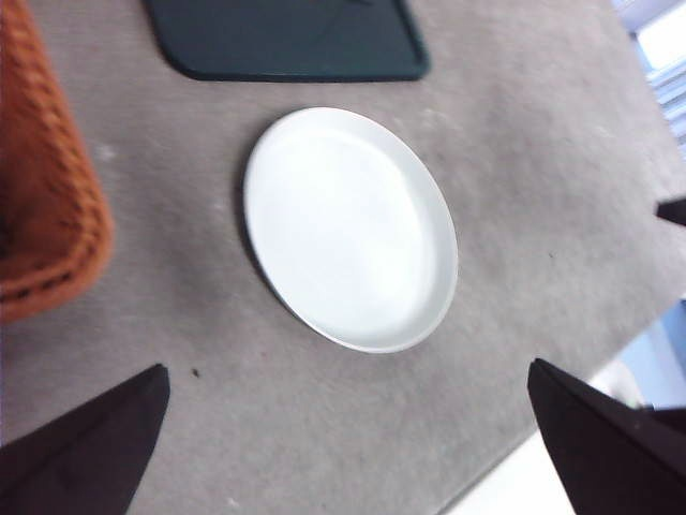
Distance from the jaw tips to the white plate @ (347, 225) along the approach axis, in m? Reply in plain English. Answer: Projected onto the approach axis, the distance from the fingertips to the white plate @ (347, 225) comes to 0.250 m.
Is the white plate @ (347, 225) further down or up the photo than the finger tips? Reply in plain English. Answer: In the photo, the white plate @ (347, 225) appears further up.
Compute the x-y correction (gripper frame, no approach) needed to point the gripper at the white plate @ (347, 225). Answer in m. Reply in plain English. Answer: The in-plane displacement from the gripper axis to the white plate @ (347, 225) amounts to 0.004 m left and 0.035 m down.
